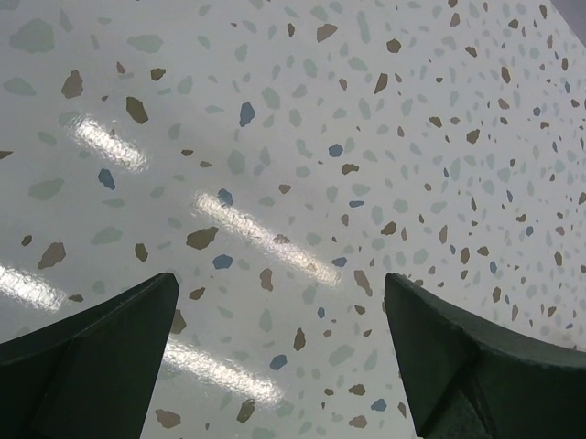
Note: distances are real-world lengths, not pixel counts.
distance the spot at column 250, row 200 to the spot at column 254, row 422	7.3 inches
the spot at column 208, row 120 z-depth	11.2 inches
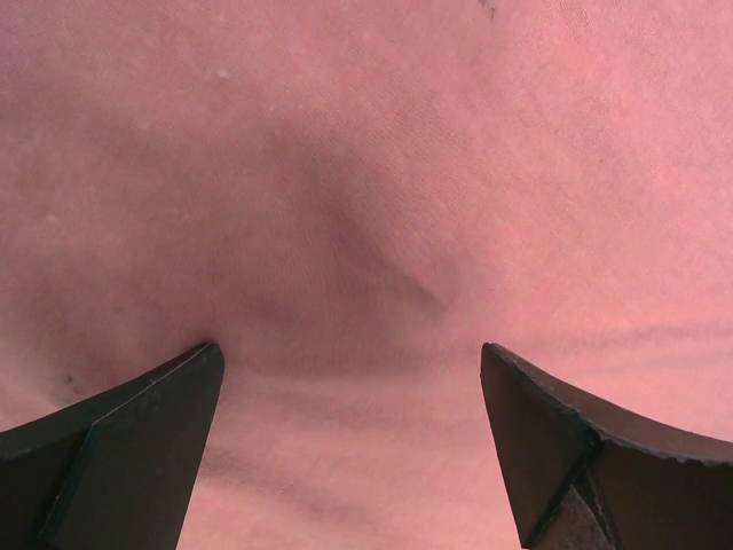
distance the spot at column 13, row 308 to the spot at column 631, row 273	8.8 inches
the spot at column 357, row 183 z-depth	5.7 inches
